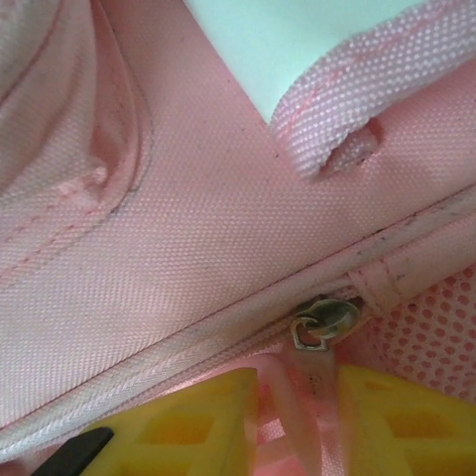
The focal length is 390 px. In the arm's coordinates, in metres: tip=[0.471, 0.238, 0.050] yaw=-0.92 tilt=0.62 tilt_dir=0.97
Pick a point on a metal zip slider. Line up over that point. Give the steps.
Metal zip slider: pixel (321, 322)
Where the gripper would land: (297, 386)
Gap right in the image ≈ 0.007 m
Gap up in the image ≈ 0.016 m
Image right, in the arm's axes = (cos(yaw), sin(yaw)) = (cos(-0.92), sin(-0.92)) = (0.606, -0.796)
Image up, in the arm's axes = (-sin(yaw), cos(yaw)) = (0.796, 0.606)
Move = gap right · image right + gap up · image up = 0.007 · (0.606, -0.796) + 0.016 · (0.796, 0.606) = (0.017, 0.004) m
New position = tip + move = (0.471, 0.238) + (0.017, 0.004) = (0.488, 0.242) m
Distance to move = √(0.017² + 0.004²) = 0.017 m
Already lined up (within 0.02 m)? 0.017 < 0.02, so yes
